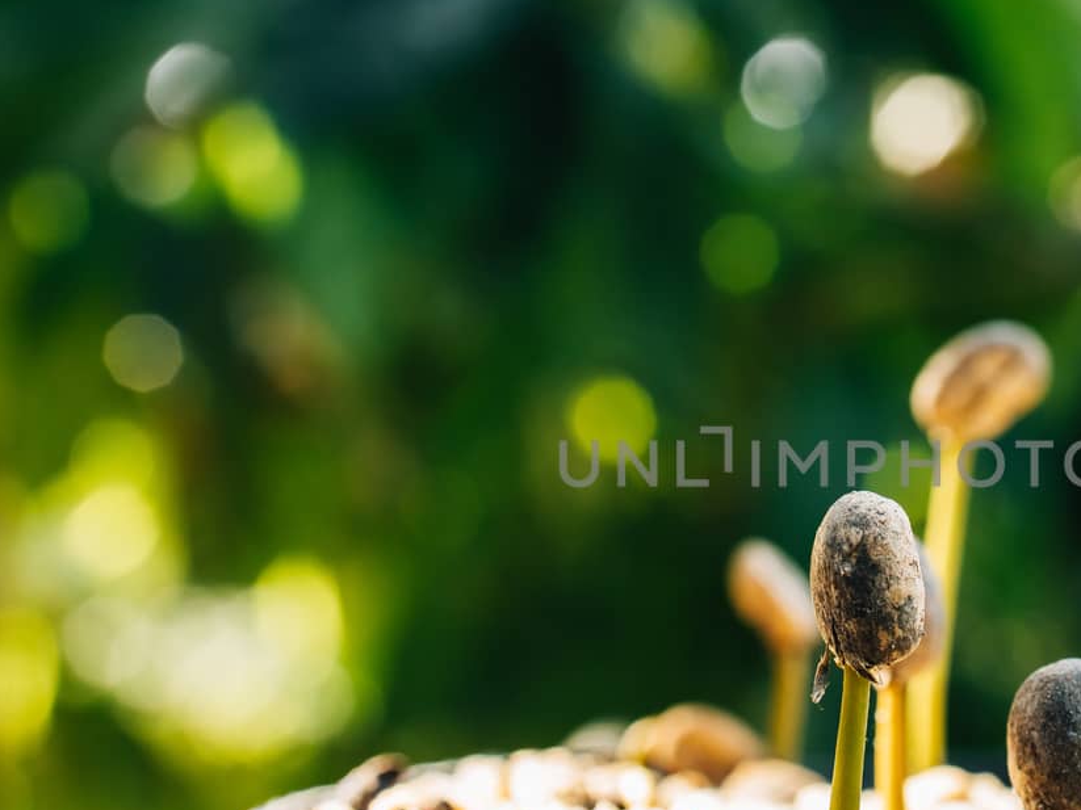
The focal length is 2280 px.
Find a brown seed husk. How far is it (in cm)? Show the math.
Position in the image: (867, 586)
Edge pixels: (862, 492), (874, 684)
Size in pixels = sqrt((874 - 862)^2 + (684 - 492)^2) = 192 px
True size ≈ 1.1 cm
Depth = focal length * true size / size in pixels = 2280 * 1.1 / 192 = 13.1 cm
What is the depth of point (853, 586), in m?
0.132
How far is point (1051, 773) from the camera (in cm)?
13.5
